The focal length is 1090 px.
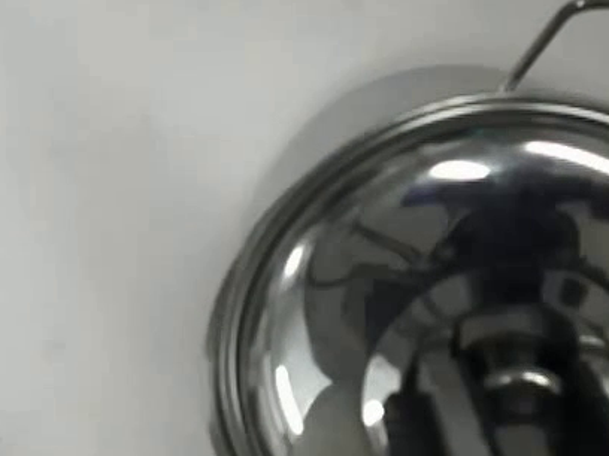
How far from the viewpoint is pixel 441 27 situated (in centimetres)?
23.3

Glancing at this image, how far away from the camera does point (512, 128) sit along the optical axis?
0.581ft

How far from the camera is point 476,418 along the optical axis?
5.69 inches

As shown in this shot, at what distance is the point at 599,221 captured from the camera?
0.583 ft

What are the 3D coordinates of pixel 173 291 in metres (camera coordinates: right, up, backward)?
(-0.030, -0.015, -0.251)

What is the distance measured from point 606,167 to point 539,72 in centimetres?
6.2

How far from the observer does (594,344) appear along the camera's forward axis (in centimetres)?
16.9

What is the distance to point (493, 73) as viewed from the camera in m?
0.235

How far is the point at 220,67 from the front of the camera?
237 mm

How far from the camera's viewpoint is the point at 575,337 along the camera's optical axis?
0.168 meters

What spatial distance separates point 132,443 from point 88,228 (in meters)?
0.054

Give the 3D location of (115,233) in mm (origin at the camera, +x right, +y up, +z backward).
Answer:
(-43, -1, -248)

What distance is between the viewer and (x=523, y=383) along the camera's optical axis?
162 millimetres

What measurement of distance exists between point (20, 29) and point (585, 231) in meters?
0.129

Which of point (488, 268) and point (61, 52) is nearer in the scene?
point (488, 268)

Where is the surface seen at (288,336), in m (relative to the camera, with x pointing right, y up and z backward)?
(-0.003, -0.018, -0.183)

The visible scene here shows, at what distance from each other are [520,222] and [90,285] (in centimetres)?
11.3

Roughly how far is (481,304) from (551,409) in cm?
2.1

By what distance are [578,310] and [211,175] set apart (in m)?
0.098
